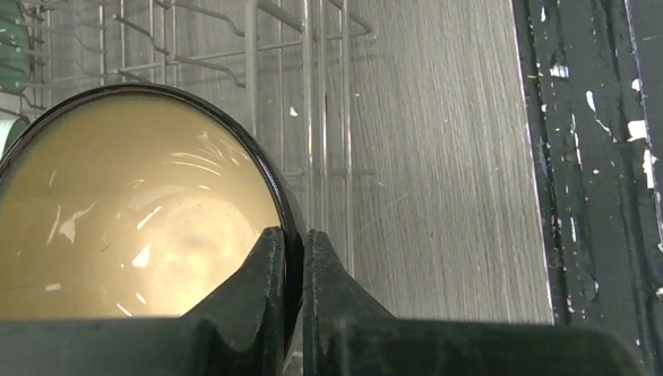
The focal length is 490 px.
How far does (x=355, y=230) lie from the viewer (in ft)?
1.382

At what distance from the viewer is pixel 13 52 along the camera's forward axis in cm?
49.7

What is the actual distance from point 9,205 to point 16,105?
0.546 metres

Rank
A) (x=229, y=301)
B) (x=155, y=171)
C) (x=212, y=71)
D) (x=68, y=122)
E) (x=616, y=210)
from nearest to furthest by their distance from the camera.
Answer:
(x=229, y=301), (x=68, y=122), (x=155, y=171), (x=616, y=210), (x=212, y=71)

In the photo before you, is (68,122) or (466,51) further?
(466,51)

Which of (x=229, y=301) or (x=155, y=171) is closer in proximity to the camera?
(x=229, y=301)

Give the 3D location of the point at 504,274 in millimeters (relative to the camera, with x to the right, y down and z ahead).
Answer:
(127, 64, 373)

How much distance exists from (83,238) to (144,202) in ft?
0.093

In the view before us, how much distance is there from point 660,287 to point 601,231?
48 millimetres

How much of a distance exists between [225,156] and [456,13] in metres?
0.279

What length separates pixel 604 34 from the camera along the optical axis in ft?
1.118

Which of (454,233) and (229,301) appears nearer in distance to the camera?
(229,301)

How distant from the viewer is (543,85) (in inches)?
14.08

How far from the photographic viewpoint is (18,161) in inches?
6.53

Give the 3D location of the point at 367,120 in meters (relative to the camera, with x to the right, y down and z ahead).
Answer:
(0.029, -0.057, 0.414)

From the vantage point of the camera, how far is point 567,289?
35.6 centimetres

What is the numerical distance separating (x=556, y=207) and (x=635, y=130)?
0.231 ft

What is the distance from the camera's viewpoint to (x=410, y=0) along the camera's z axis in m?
0.395

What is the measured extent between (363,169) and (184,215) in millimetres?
238

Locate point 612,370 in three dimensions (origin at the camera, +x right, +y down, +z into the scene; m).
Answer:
(0.018, 0.012, 0.033)

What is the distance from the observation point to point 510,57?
366 millimetres

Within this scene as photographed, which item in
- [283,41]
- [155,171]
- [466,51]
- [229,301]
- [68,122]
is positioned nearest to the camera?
[229,301]

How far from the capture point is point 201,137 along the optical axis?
0.167m
